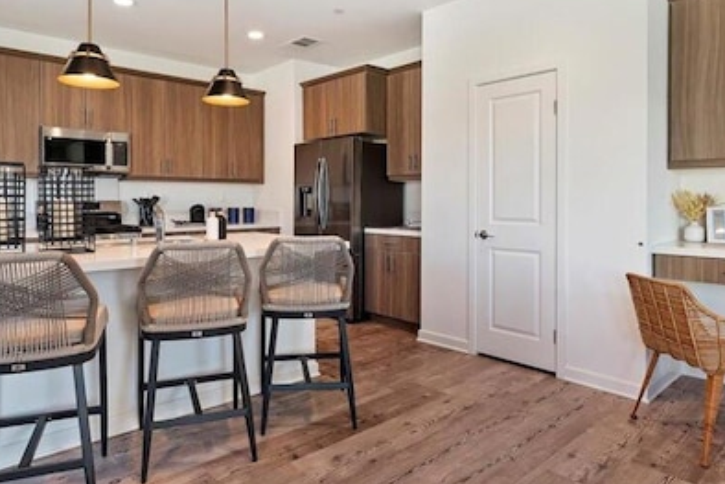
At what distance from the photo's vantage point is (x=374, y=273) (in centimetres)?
493

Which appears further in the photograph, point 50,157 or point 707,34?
point 50,157

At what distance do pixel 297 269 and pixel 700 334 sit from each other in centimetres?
194

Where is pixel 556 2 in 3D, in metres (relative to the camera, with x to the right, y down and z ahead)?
(1.27, -1.58, 3.39)

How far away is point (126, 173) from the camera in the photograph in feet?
16.1

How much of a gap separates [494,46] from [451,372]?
2323 millimetres

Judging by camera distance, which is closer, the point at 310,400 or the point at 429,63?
the point at 310,400

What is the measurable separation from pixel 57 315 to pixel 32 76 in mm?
3459

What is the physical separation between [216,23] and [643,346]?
4.00m

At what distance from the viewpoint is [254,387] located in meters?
3.06

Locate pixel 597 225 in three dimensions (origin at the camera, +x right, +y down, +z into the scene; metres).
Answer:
(1.45, -0.11, 3.30)

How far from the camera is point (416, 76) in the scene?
474cm

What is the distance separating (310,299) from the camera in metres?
2.60

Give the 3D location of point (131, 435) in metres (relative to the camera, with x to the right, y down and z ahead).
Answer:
(-1.15, 0.95, 2.56)

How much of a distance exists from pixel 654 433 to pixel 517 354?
107 cm

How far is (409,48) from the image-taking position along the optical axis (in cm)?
516

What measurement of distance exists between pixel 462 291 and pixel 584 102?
1.60 meters

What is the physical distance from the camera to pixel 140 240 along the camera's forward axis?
3104 mm

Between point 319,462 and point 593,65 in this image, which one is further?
point 593,65

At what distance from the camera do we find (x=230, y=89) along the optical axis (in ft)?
9.53

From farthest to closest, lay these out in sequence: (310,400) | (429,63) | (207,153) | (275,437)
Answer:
(207,153) > (429,63) > (310,400) > (275,437)

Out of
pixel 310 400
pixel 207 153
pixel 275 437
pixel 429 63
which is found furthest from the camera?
pixel 207 153

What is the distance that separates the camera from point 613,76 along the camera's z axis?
3.17 meters
